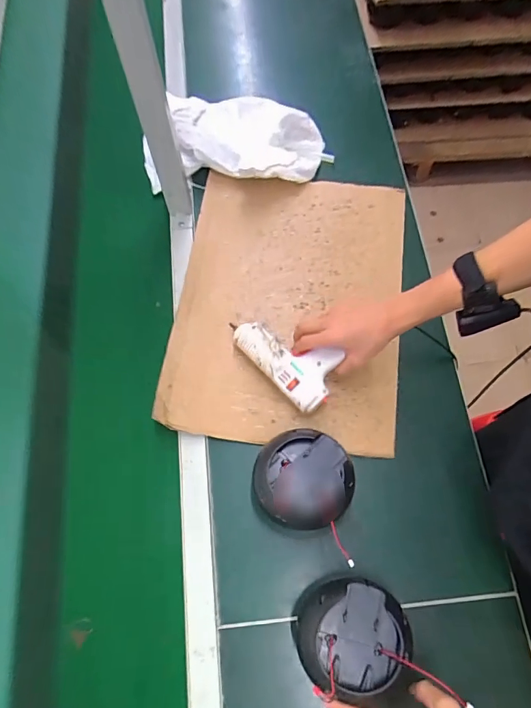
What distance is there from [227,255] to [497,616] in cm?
66.8

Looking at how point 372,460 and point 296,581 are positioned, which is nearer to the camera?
point 296,581

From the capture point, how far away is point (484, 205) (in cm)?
171.7

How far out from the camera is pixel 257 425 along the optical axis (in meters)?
0.619

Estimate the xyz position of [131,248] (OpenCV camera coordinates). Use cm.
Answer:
(-27.8, -20.9, 91.6)

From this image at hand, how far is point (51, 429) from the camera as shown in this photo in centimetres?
103.5

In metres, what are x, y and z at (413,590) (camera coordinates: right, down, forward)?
(0.198, 0.318, 0.515)

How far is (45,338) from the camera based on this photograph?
97.6 centimetres

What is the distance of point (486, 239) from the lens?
1754 millimetres

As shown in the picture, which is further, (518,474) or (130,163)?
(130,163)

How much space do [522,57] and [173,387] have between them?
1.648 m

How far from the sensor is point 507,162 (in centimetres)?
171.2

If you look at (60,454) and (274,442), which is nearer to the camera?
(274,442)

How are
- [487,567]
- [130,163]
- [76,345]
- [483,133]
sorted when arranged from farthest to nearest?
1. [483,133]
2. [76,345]
3. [130,163]
4. [487,567]

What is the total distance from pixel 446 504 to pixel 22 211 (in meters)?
0.864

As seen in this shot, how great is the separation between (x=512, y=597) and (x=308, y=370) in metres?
0.405

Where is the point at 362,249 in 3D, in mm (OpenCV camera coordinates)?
(169, -173, 763)

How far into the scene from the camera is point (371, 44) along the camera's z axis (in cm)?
148.9

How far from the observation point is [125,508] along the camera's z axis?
44.08 inches

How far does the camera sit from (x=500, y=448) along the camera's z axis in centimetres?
51.4

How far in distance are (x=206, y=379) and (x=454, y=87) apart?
5.018 ft

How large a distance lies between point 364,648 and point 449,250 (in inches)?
62.26

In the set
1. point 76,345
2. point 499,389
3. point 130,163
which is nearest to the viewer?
point 130,163
